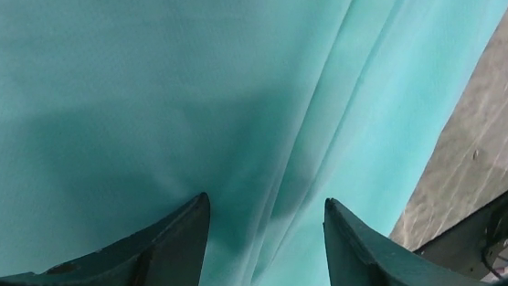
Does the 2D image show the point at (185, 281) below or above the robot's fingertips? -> below
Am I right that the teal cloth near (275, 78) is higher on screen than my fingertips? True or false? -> true
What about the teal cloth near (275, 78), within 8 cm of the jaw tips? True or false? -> true
